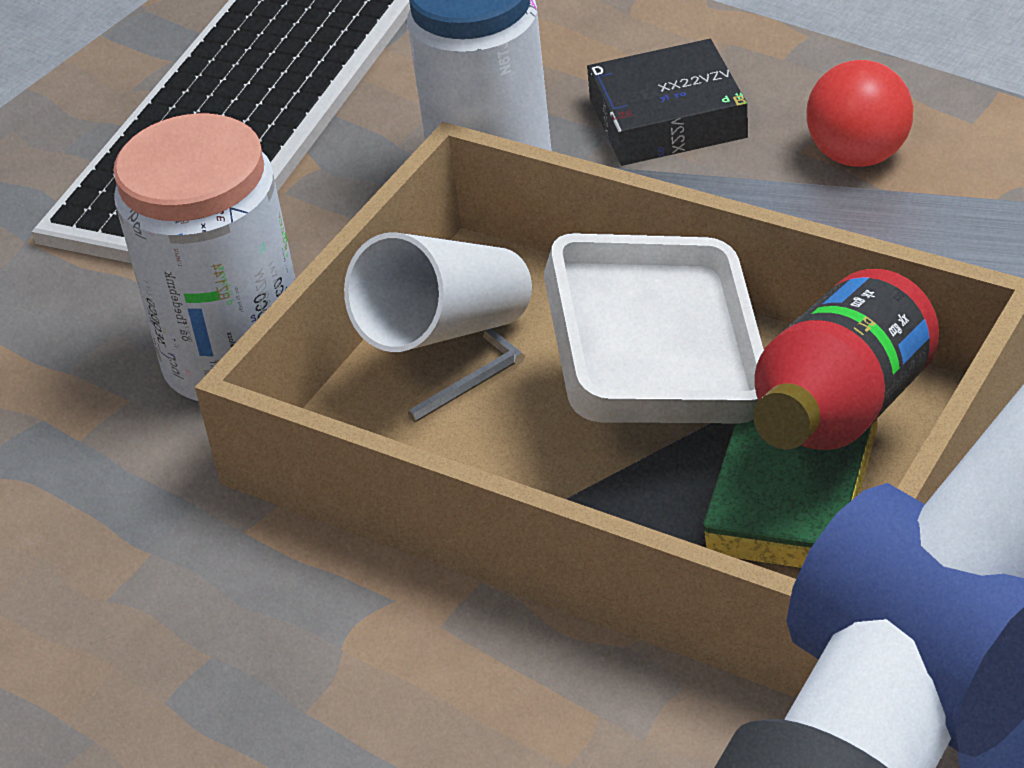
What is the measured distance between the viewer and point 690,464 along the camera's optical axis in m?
1.189

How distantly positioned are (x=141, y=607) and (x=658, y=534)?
29.1 cm

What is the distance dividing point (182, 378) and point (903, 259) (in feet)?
1.369

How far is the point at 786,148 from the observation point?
1.406 m

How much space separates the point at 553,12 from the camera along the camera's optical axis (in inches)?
60.88

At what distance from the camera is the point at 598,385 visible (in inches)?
45.87

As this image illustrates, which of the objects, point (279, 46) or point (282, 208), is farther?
point (279, 46)

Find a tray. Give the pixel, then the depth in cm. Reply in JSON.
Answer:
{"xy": [653, 328], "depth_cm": 119.9}

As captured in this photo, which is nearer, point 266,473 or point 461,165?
point 266,473

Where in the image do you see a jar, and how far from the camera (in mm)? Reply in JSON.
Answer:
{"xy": [201, 238], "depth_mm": 1186}

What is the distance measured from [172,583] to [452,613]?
6.17 inches

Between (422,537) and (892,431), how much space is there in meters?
0.268

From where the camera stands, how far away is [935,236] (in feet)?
4.354

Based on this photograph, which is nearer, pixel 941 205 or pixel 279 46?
pixel 941 205

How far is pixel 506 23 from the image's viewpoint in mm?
1290

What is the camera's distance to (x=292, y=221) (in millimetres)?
1399

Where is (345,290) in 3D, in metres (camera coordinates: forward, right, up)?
(1.216, -0.093, 0.052)

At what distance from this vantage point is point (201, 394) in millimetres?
1179

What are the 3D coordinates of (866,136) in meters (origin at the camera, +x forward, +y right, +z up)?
(1.342, 0.218, 0.153)
